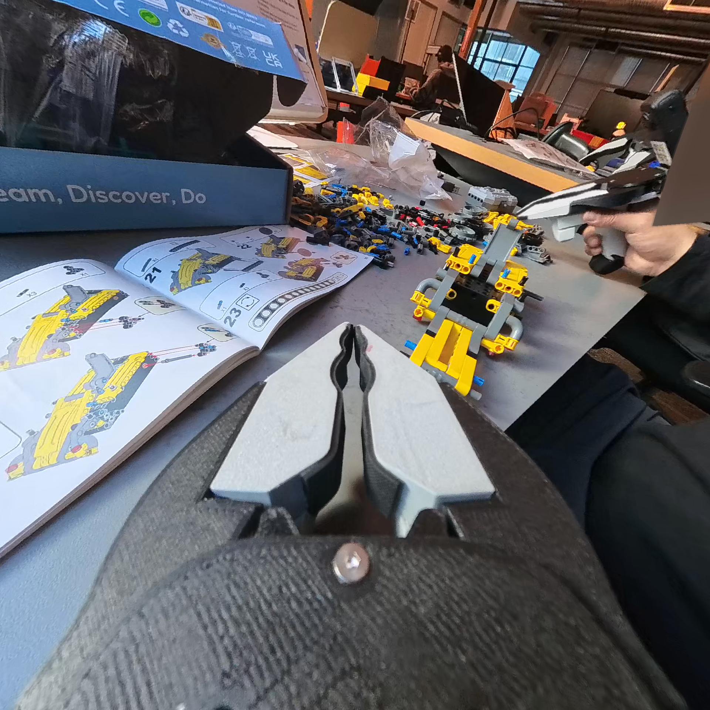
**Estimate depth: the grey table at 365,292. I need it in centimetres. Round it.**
27

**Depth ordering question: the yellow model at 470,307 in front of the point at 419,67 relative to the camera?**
yes

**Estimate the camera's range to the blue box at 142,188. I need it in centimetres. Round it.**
24

